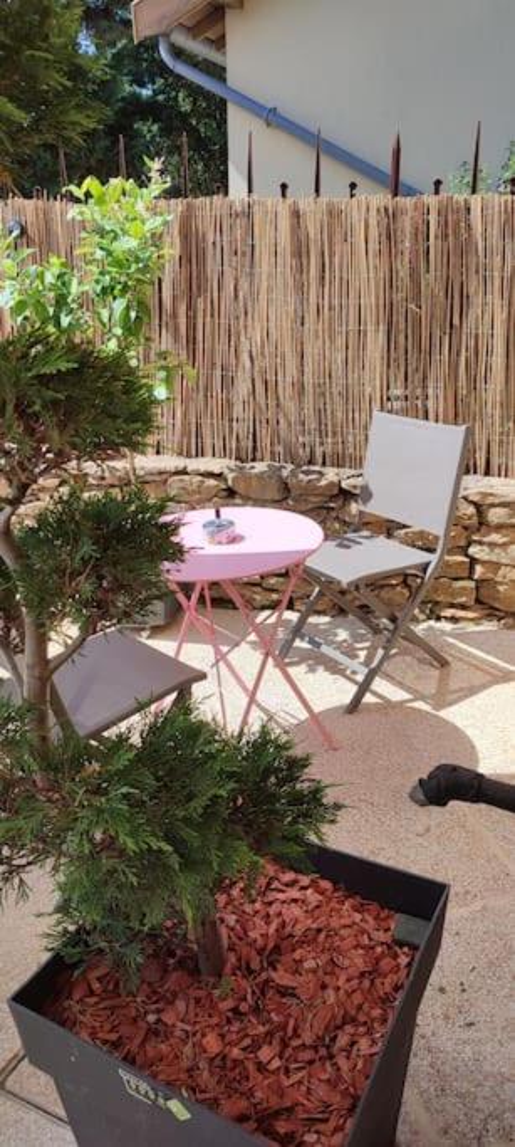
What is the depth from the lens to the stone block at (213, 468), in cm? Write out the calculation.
Edge pixels: (185, 463), (234, 466)
Real span parallel to the image plane ≈ 24.3 cm
Span in pixels = √((234 - 185)² + (466 - 463)²) = 49 px
Focal length ≈ 820 px
Distance from the camera = focal length · real span / span in pixels = 820 · 24.3 / 49 = 406.7 cm
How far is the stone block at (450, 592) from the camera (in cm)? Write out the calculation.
Edge pixels: (425, 597), (475, 599)
Real span parallel to the image plane ≈ 23.8 cm
Span in pixels = √((475 - 425)² + (599 - 597)²) = 50 px
Distance from the camera = focal length · real span / span in pixels = 820 · 23.8 / 50 = 390.3 cm
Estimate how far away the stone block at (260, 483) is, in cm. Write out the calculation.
Edge pixels: (227, 484), (285, 484)
Real span parallel to the image plane ≈ 27.6 cm
Span in pixels = 285 - 227 = 58 px
Distance from the camera = focal length · real span / span in pixels = 820 · 27.6 / 58 = 390.2 cm
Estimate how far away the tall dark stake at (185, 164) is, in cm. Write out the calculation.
Edge pixels: (184, 131), (186, 197)
Real span parallel to the image plane ≈ 30.9 cm
Span in pixels = √((186 - 184)² + (197 - 131)²) = 66 px
Distance from the camera = focal length · real span / span in pixels = 820 · 30.9 / 66 = 383.9 cm
